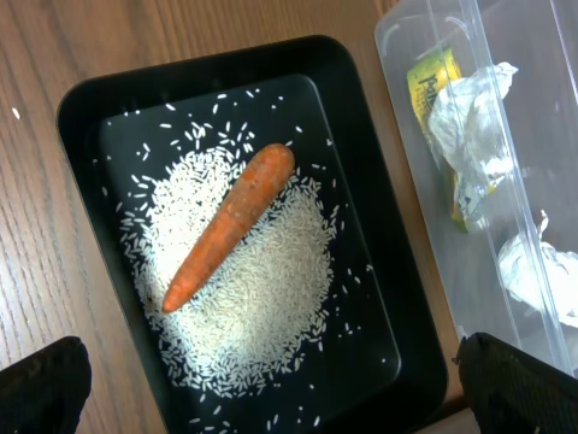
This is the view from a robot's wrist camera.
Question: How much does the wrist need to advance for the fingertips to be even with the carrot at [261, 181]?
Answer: 16.3 centimetres.

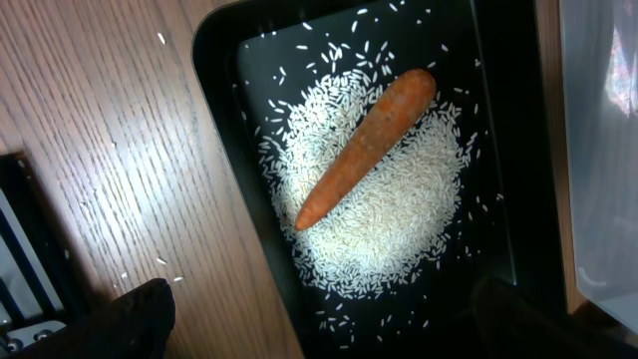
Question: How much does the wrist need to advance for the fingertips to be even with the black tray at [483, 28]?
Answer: 16.3 centimetres.

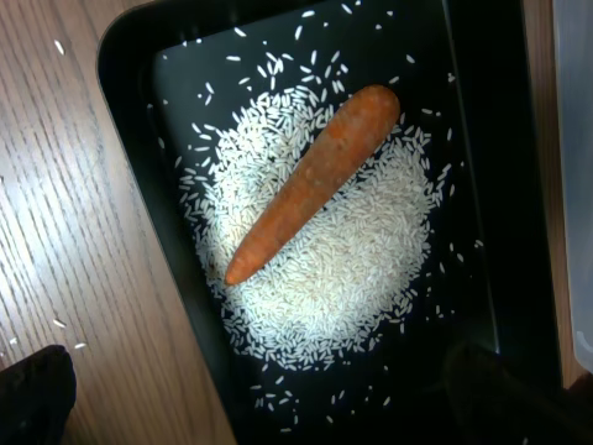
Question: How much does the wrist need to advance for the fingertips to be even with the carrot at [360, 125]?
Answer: 12.5 centimetres.

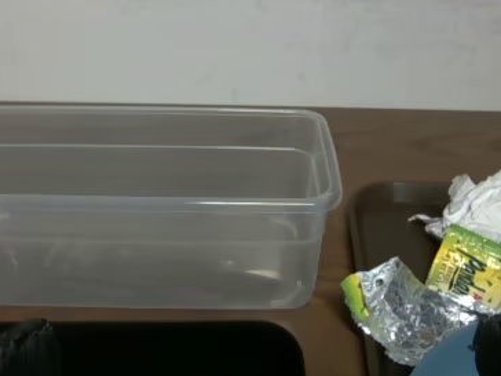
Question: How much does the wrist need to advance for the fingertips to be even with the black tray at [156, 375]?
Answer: 11.8 centimetres.

